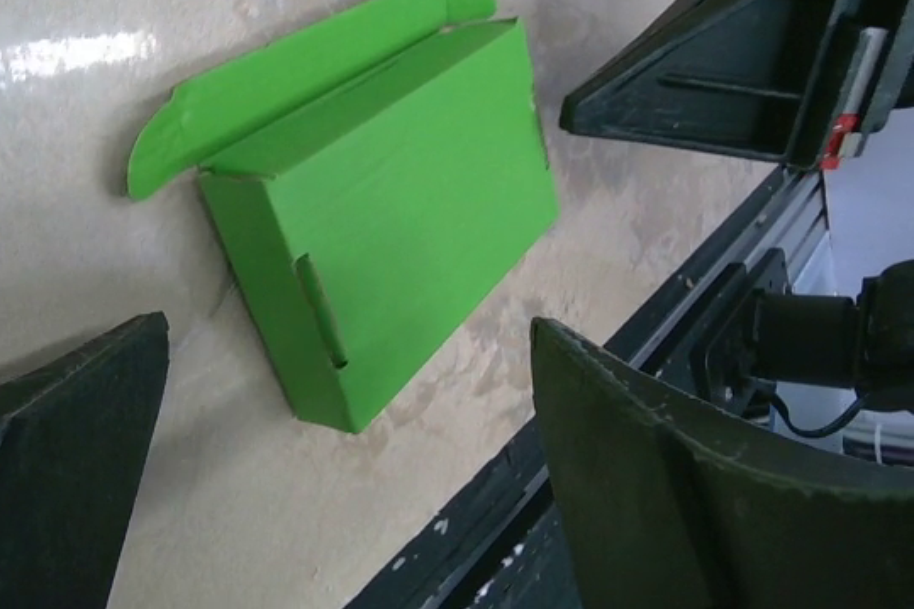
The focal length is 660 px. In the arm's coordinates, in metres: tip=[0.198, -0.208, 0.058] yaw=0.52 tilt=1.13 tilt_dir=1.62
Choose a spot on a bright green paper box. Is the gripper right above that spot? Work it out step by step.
Bright green paper box: pixel (377, 199)
Spot straight below the gripper: (230, 321)
Error right in the image ≈ 0.025 m
Error up in the image ≈ 0.033 m
Image right, in the arm's axes = (cos(yaw), sin(yaw)) = (cos(0.52), sin(0.52)) = (0.868, 0.497)
Image up, in the arm's axes = (-sin(yaw), cos(yaw)) = (-0.497, 0.868)
Move = error right × image right + error up × image up = 0.025 × (0.868, 0.497) + 0.033 × (-0.497, 0.868) = (0.005, 0.041) m
Goal = tip + move = (0.198, -0.208) + (0.005, 0.041) = (0.203, -0.167) m
Distance to move = √(0.005² + 0.041²) = 0.041 m
Lined up (within 0.02 m)? 0.041 ≥ 0.02, so no
